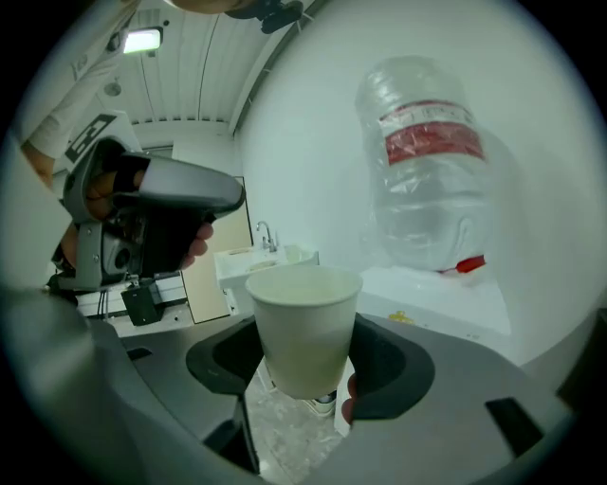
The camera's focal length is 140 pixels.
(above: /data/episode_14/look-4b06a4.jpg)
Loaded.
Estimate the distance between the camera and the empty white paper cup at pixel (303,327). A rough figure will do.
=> about 66 mm
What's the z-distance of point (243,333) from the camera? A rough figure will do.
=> about 75 mm
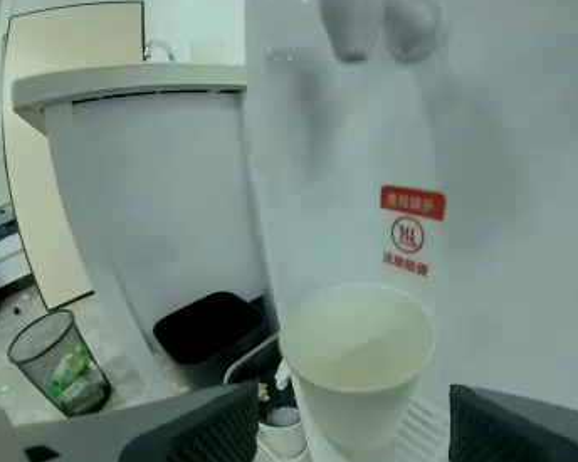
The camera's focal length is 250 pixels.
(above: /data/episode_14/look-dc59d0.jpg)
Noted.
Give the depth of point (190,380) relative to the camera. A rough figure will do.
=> about 505 mm
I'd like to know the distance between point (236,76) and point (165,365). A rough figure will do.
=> about 700 mm
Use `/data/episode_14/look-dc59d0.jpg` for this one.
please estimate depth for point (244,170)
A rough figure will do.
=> about 671 mm
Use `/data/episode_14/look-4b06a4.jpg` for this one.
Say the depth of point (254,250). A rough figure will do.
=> about 1347 mm
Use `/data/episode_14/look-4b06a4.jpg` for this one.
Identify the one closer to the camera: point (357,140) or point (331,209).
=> point (357,140)
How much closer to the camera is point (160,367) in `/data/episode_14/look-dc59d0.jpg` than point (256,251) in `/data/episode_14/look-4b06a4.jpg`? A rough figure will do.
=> 737 mm
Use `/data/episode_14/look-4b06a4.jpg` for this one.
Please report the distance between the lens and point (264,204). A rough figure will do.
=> about 1286 mm
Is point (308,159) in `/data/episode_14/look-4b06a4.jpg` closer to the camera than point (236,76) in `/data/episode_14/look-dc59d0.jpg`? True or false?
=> false
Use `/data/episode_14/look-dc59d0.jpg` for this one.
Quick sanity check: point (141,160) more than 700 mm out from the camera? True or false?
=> false
